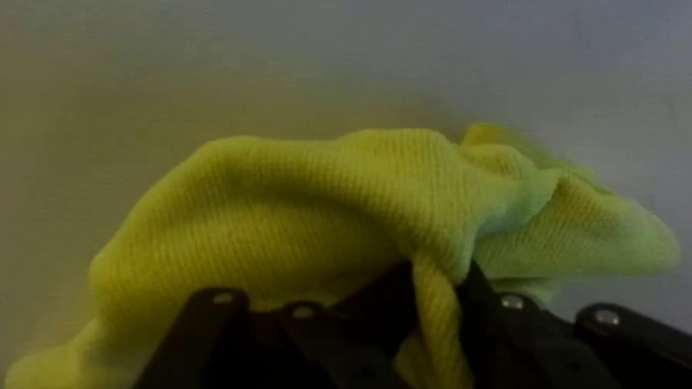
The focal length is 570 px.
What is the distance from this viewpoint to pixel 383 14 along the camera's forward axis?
0.21m

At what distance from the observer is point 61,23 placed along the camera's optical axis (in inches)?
8.31

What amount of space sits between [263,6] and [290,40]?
0.052 feet

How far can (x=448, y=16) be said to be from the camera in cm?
21.7

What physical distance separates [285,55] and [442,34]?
2.37 inches

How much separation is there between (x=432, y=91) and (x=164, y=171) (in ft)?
0.37

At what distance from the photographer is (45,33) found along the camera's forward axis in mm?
212

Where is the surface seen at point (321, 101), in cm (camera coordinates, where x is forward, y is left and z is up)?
(22.5, 1.0, 3.7)

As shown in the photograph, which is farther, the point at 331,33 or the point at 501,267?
the point at 331,33

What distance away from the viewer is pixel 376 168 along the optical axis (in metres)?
0.15

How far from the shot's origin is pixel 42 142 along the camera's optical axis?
224 millimetres

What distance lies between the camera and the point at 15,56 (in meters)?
0.21

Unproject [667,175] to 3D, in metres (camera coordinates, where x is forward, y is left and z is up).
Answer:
(0.239, -0.131, 0.008)

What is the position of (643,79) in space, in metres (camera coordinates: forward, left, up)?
(0.226, -0.115, 0.045)

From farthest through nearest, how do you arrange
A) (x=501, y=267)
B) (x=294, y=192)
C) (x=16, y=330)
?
(x=16, y=330)
(x=501, y=267)
(x=294, y=192)

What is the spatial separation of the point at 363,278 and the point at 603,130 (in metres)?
0.13

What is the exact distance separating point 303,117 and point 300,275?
87 mm

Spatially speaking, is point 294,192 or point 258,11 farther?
point 258,11

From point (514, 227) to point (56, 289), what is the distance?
19.2 cm

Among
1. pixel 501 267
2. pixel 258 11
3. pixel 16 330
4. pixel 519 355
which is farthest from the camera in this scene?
pixel 16 330

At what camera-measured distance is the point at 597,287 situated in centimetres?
24.4

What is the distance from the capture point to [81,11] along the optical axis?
21.0 centimetres

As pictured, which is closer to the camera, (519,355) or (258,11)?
(519,355)
